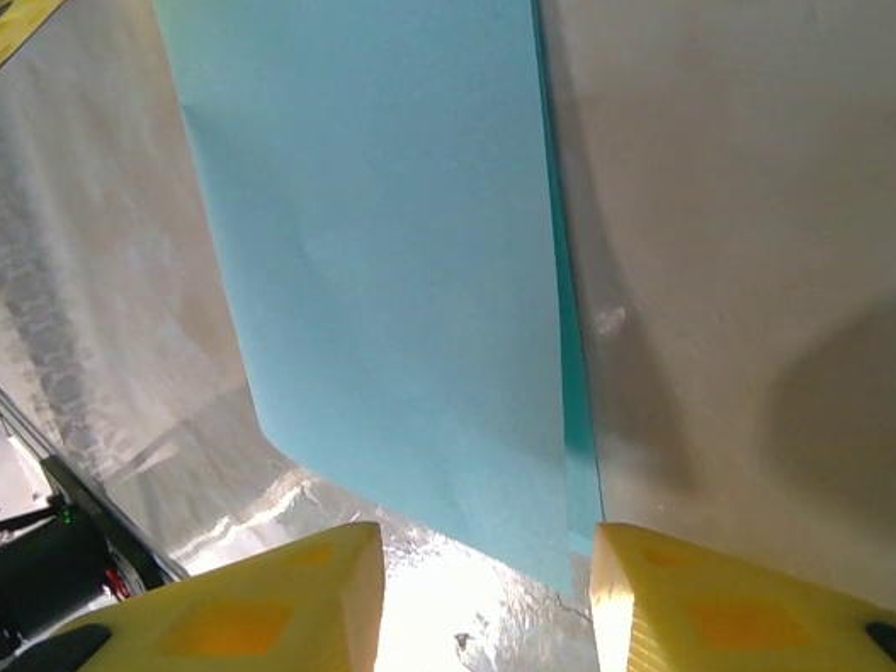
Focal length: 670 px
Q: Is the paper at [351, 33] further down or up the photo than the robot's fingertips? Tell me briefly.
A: In the photo, the paper at [351, 33] appears further up.
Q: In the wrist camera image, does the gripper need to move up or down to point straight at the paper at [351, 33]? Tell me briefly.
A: Move the hand up.
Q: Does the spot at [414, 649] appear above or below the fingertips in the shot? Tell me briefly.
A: The spot at [414, 649] appears below the fingertips in the shot.
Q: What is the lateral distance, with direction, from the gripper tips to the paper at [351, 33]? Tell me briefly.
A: Something like 2.1 centimetres left.
